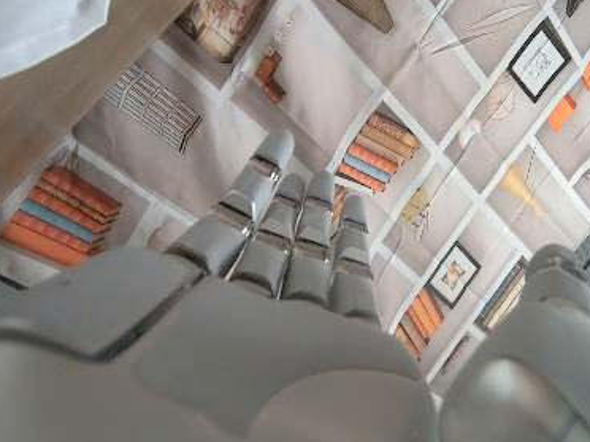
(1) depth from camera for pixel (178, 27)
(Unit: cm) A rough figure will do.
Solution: Roughly 53 centimetres.
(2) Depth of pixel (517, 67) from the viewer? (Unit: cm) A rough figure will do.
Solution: That's 60 centimetres.
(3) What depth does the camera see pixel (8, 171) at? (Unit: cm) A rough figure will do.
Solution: The camera is 48 centimetres from pixel (8, 171).
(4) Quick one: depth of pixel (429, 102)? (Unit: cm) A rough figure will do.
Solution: Roughly 60 centimetres.
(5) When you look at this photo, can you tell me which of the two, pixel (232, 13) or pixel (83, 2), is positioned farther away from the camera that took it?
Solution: That would be pixel (232, 13).
